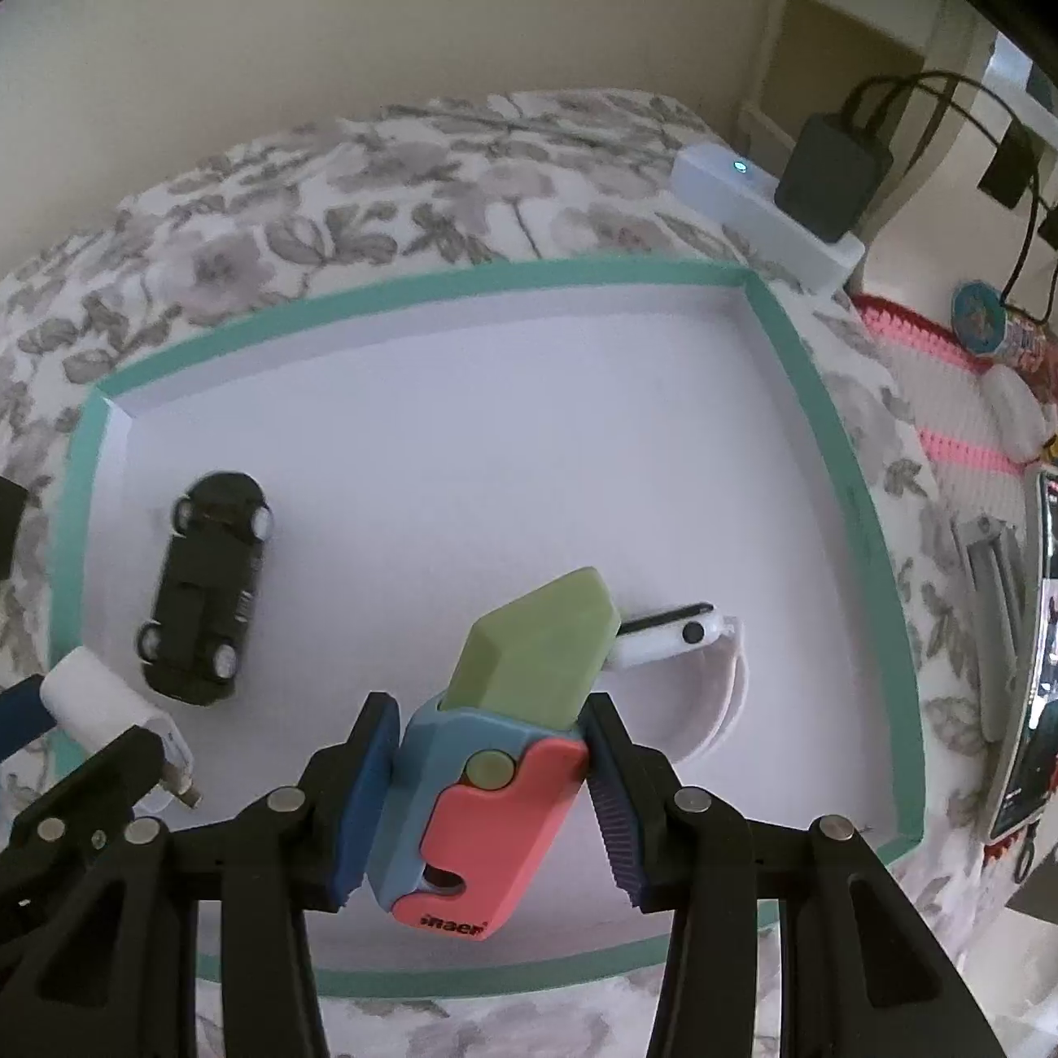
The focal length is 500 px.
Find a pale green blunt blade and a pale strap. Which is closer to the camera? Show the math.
Pale green blunt blade: at (538, 649), depth ≈ 9.8 cm
Pale strap: at (736, 683), depth ≈ 13.3 cm
Compare the depths: 9.8 < 13.3
Closer to the camera: pale green blunt blade
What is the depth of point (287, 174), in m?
0.232
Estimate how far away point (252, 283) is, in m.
0.202
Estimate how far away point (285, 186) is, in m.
0.227
